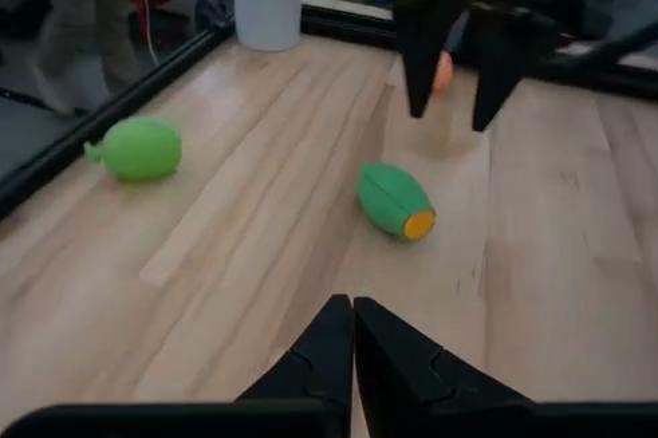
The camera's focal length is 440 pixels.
Question: How far must the arm move sideways so the gripper is aligned with the light green ball at (140, 153)? A rough figure will do.
Answer: 6 inches left.

Question: How far forward is the light green ball at (140, 153), measured from the fingertips along where the gripper points? A rough figure will do.
Answer: It's 11 inches.

